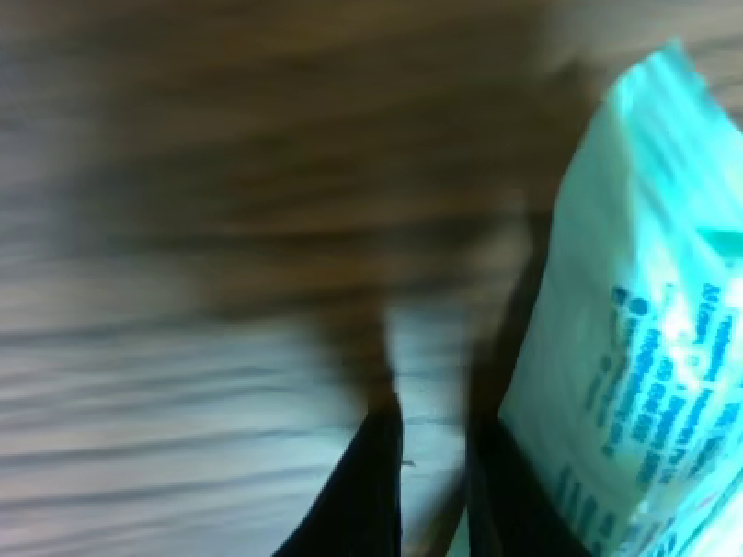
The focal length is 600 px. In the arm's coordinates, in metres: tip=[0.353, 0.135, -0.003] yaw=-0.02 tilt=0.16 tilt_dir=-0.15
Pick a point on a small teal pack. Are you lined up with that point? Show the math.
Small teal pack: pixel (683, 370)
Where the gripper would land: (449, 423)
Error right in the picture ≈ 0.022 m
Error up in the picture ≈ 0.028 m
Picture right, in the arm's axes = (cos(yaw), sin(yaw)) = (cos(-0.02), sin(-0.02)) = (1.000, -0.020)
Picture up, in the arm's axes = (-sin(yaw), cos(yaw)) = (0.020, 1.000)
Move = error right * picture right + error up * picture up = 0.022 * (1.000, -0.020) + 0.028 * (0.020, 1.000) = (0.023, 0.028) m
Target = tip + move = (0.353, 0.135) + (0.023, 0.028) = (0.376, 0.163) m
Distance to move = sqrt(0.023^2 + 0.028^2) = 0.036 m
Lined up (within 0.02 m)? 0.036 >= 0.02, so no
